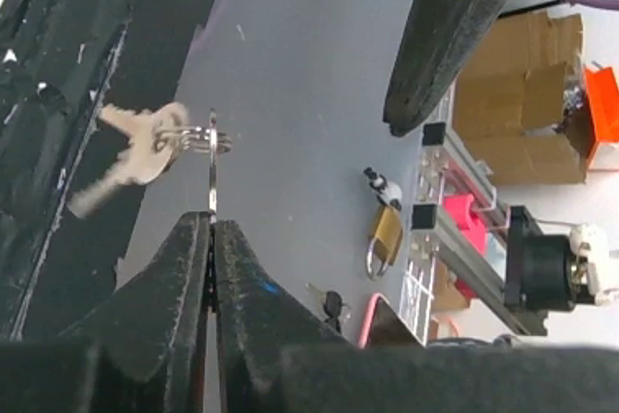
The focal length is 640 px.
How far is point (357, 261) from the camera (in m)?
0.61
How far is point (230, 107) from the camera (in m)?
0.48
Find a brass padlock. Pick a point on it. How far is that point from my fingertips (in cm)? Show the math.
Where the fingertips would meet: pixel (210, 229), depth: about 14.9 cm
Brass padlock: pixel (387, 228), depth: about 64.5 cm
Forward = object depth - fingertip depth = 64.5 - 14.9 = 49.6 cm
Right of the fingertips: about 17.3 cm
Down from the fingertips: about 5.9 cm
Straight-line distance = sqrt(forward^2 + right^2 + down^2) = sqrt(49.6^2 + 17.3^2 + 5.9^2) = 52.9 cm
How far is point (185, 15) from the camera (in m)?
0.45
